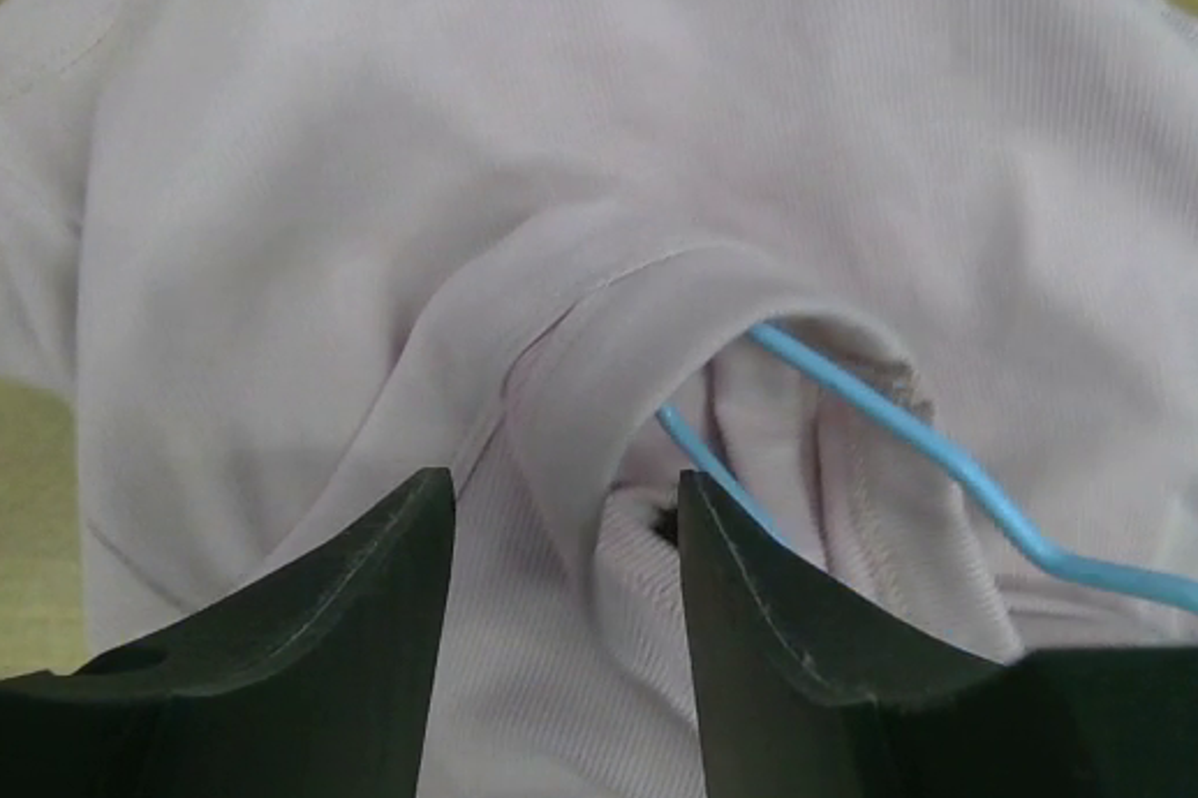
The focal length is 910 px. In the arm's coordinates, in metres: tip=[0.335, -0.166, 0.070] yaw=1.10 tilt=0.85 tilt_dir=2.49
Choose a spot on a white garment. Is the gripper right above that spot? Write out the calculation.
White garment: pixel (389, 144)
Where the gripper would land: (546, 477)
Error right in the image ~ -0.028 m
Error up in the image ~ 0.063 m
Image right, in the arm's axes = (cos(yaw), sin(yaw)) = (cos(1.10), sin(1.10)) = (0.454, 0.891)
Image up, in the arm's axes = (-sin(yaw), cos(yaw)) = (-0.891, 0.454)
Move = error right * image right + error up * image up = -0.028 * (0.454, 0.891) + 0.063 * (-0.891, 0.454) = (-0.069, 0.004) m
Target = tip + move = (0.335, -0.166) + (-0.069, 0.004) = (0.266, -0.162) m
Length of the move = sqrt((-0.069)**2 + 0.004**2) = 0.069 m
Lined up (within 0.02 m)? 0.069 >= 0.02, so no
